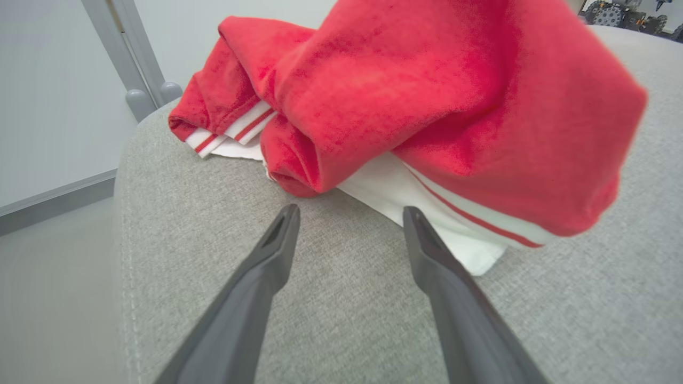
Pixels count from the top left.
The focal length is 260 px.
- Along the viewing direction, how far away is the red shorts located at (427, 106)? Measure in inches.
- About 3.2 in.
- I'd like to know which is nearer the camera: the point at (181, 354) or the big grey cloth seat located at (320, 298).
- Going with the point at (181, 354).
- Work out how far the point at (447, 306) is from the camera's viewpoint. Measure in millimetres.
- It's roughly 69 mm from the lens.
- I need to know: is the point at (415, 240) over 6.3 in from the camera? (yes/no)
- No
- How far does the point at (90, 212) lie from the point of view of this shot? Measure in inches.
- About 22.8 in.
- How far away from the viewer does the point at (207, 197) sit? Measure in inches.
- That's 6.2 in.
